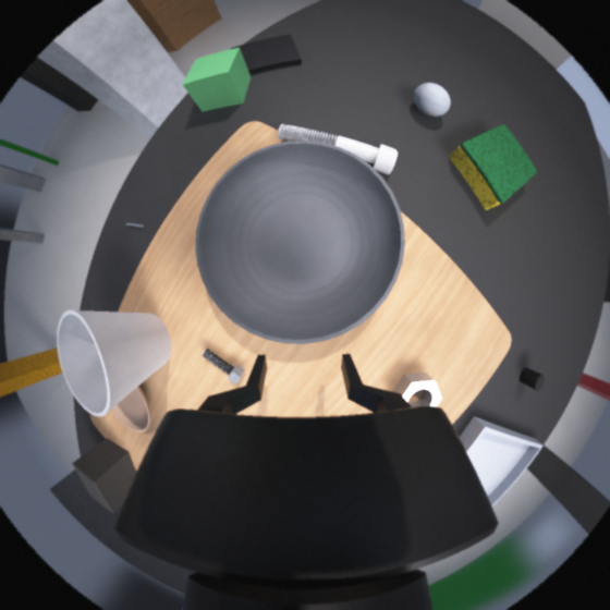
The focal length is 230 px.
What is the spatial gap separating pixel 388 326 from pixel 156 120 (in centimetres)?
129.1

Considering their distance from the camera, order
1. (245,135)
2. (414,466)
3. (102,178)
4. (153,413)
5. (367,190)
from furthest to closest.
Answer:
(102,178) > (153,413) > (245,135) > (367,190) > (414,466)

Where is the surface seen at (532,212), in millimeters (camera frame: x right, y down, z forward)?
(275, -111, 159)

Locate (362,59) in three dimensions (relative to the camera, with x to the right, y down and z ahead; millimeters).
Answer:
(71, -307, 156)

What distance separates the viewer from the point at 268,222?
17.9 cm

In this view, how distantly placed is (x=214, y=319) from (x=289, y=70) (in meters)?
0.30

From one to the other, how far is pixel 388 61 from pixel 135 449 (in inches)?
25.11

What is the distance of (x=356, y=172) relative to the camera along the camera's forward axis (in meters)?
0.15

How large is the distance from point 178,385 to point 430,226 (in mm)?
291

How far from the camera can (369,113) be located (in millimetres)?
166

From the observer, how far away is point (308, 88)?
0.17 metres

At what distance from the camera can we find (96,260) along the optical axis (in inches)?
7.87

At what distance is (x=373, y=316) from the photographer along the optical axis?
183mm

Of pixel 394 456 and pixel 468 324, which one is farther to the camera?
pixel 468 324

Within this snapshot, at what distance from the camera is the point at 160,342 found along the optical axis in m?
0.18

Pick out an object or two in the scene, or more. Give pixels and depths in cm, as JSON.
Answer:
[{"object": "bolt", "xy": [224, 366], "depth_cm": 18.4}, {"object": "cup", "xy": [119, 352], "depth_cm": 12.0}, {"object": "cap", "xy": [532, 378], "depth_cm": 15.4}, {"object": "sponge", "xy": [493, 166], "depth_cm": 13.3}, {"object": "nut", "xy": [418, 382], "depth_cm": 16.5}, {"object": "bowl", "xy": [300, 242], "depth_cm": 17.8}]

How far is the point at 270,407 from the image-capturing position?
197mm
